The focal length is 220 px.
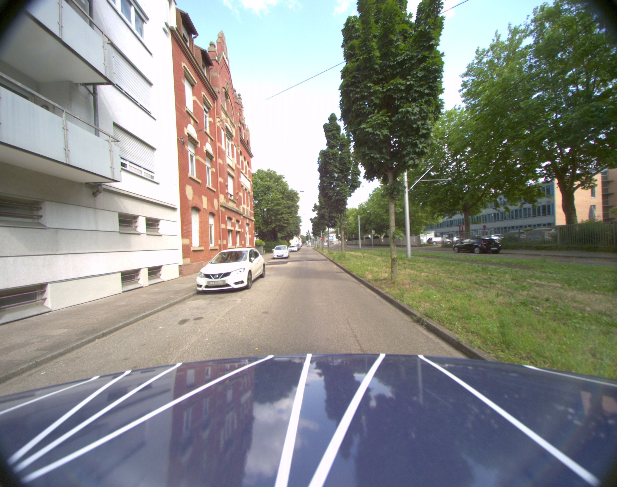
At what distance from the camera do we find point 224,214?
54.7 ft

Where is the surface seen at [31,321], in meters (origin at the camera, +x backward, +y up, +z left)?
(-5.04, -1.75, 6.46)

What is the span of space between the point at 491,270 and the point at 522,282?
9.06 ft

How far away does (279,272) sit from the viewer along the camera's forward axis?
13066 mm

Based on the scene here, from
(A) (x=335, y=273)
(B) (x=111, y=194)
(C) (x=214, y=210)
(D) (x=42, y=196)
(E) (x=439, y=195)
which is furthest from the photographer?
(E) (x=439, y=195)

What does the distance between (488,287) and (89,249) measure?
39.5 feet

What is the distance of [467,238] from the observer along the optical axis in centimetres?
2784

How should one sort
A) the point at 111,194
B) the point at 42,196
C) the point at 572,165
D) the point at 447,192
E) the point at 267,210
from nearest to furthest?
1. the point at 42,196
2. the point at 111,194
3. the point at 572,165
4. the point at 447,192
5. the point at 267,210

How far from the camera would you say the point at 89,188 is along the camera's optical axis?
21.1 ft

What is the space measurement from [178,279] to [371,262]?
11642 mm

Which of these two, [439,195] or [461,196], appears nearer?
[461,196]

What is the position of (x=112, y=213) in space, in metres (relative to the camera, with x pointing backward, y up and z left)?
(-7.28, 1.10, 6.64)

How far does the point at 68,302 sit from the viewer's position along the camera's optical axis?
5.82 m

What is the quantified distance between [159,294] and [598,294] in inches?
492

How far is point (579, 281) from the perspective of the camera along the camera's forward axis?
633 cm

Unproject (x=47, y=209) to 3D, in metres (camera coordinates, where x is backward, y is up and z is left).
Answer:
(-5.45, 0.92, 6.61)

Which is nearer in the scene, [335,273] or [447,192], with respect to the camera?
[335,273]

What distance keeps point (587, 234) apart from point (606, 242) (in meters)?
1.31

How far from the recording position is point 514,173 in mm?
20496

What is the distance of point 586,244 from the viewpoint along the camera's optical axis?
15.8 metres

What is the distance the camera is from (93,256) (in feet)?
21.6

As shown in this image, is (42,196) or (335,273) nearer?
(42,196)

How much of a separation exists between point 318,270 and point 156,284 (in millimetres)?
8046
